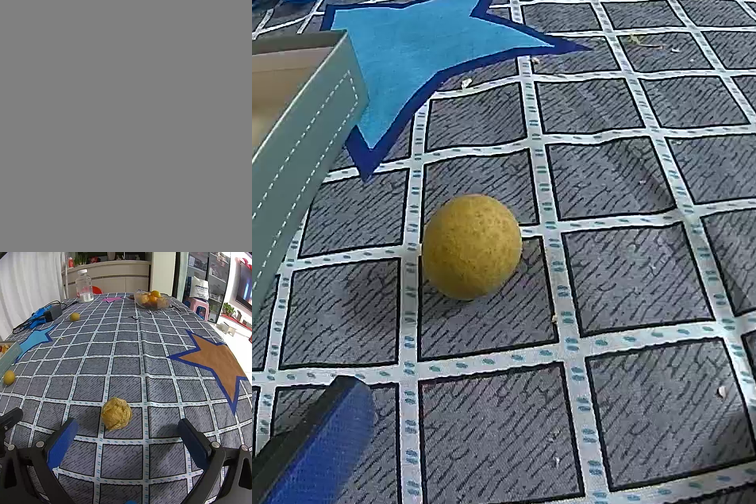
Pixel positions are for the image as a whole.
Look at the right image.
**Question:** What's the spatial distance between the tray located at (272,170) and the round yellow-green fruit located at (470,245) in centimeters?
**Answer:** 7.1 cm

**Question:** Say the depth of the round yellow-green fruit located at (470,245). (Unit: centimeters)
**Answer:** 11.7 cm

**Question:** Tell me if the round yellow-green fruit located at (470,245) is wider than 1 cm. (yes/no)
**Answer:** yes

